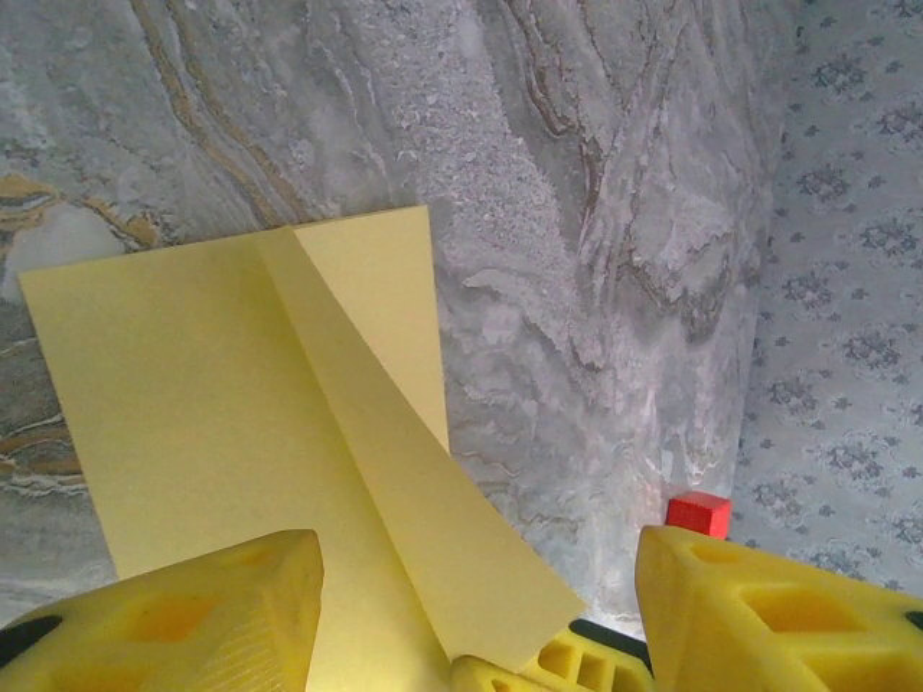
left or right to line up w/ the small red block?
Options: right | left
right
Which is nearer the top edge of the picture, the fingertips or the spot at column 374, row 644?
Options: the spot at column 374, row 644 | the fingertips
the fingertips
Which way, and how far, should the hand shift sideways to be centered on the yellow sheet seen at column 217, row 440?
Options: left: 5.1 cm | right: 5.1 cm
left: 5.1 cm
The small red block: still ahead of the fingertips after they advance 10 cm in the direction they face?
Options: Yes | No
Yes
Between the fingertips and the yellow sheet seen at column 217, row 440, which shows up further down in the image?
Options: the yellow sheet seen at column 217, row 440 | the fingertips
the fingertips
